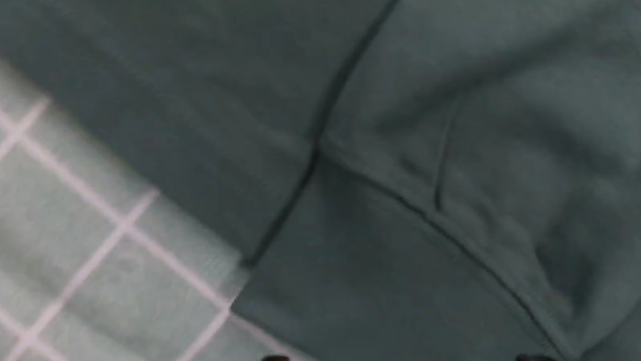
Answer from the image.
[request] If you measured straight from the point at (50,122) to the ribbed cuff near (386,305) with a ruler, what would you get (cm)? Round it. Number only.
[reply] 11
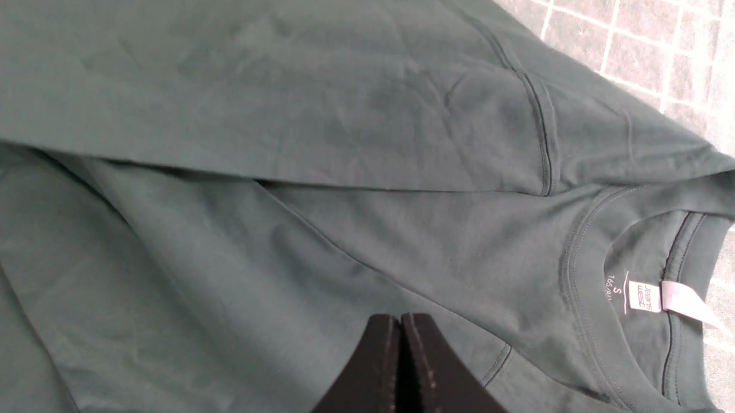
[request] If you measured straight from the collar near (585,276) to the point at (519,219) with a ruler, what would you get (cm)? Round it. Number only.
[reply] 5
